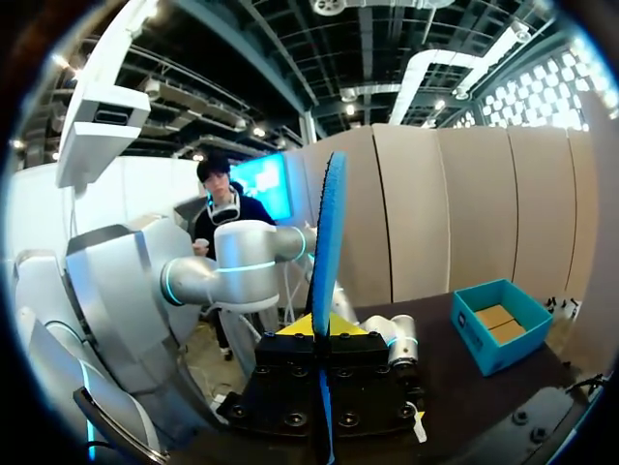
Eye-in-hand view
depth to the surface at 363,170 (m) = 1.6
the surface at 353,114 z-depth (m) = 5.8
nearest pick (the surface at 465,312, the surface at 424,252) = surface at 465,312
